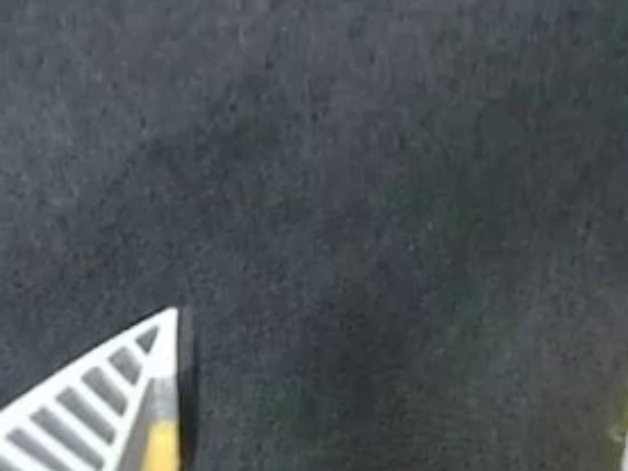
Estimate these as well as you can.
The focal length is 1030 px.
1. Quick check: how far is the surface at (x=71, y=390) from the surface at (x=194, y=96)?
About 7 cm.
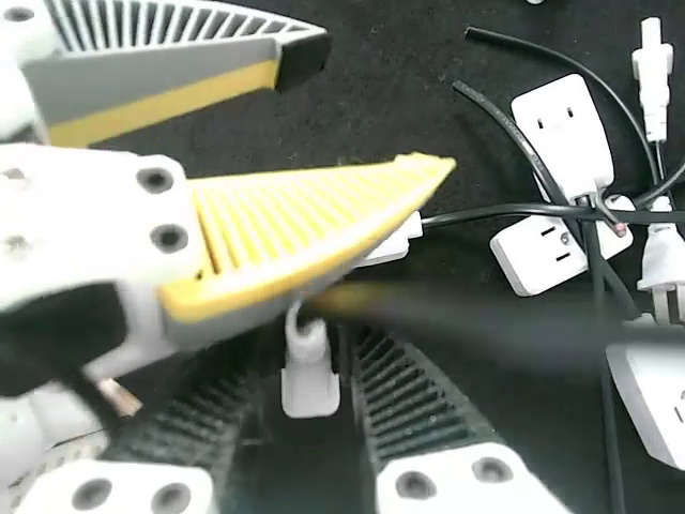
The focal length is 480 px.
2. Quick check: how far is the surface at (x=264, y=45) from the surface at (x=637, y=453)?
About 21 cm.
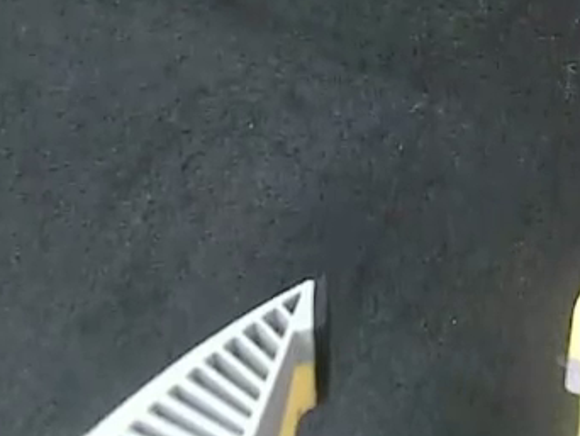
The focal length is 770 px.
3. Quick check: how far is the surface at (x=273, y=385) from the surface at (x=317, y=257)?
About 10 cm.
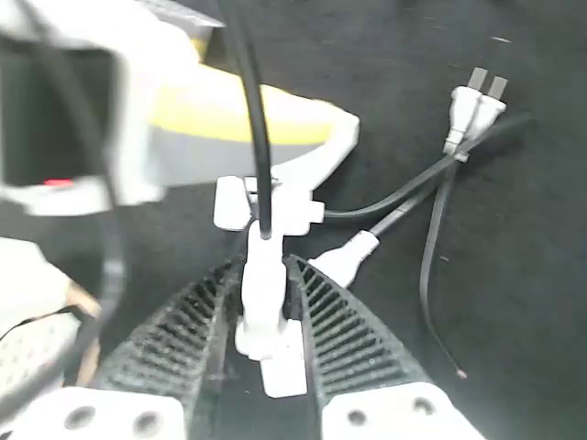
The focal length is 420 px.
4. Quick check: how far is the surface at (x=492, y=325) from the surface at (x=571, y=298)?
About 5 cm.
